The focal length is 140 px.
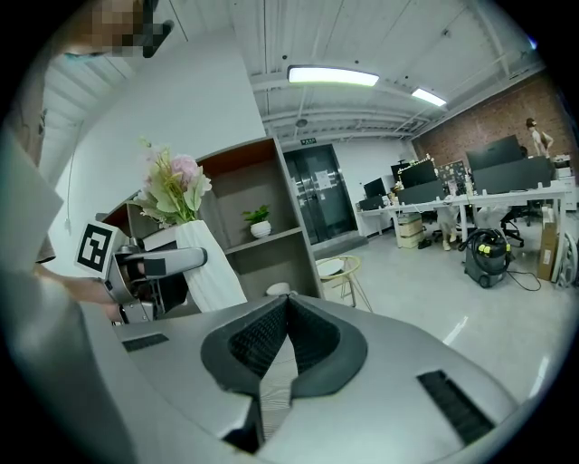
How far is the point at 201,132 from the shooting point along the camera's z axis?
0.46 m

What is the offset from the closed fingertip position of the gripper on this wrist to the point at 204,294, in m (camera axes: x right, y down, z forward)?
(-0.104, 0.032, 0.044)

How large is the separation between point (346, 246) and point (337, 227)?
52.1 cm

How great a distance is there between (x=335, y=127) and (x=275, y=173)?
343.9 cm

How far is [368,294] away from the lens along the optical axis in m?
1.39

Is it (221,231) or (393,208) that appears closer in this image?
(221,231)

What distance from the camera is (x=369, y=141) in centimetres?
324.0

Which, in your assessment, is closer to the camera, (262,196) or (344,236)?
(262,196)

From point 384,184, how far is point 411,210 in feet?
6.22

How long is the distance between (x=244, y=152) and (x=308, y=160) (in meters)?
3.27

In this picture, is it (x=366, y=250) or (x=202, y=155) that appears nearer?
(x=202, y=155)

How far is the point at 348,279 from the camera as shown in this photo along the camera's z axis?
1183mm

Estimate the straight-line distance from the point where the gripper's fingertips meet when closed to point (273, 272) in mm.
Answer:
407

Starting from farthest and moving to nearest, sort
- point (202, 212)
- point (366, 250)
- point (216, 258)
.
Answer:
point (366, 250), point (202, 212), point (216, 258)

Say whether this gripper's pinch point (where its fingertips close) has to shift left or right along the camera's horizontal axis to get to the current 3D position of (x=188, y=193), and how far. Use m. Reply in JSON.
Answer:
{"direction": "left", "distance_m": 0.134}

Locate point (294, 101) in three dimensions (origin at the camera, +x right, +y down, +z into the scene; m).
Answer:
(0.078, -2.100, 1.767)

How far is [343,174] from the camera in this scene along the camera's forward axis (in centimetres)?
323.6

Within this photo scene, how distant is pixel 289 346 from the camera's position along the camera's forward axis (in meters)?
0.29

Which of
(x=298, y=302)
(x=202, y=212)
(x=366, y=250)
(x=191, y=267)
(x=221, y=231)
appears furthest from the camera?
(x=366, y=250)

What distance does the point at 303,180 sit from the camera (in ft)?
10.65

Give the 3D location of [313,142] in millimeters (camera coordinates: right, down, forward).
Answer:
(488, -1786, 2519)

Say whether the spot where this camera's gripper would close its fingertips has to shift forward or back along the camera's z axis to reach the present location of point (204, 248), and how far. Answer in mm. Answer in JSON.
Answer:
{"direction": "forward", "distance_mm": 59}

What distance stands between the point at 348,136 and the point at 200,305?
411.3cm

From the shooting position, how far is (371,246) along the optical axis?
2.83 metres

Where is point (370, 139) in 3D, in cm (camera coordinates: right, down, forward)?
(236.6, -265.1, 323.7)

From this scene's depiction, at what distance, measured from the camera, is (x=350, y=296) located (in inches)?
51.70

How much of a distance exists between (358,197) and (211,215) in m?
3.62
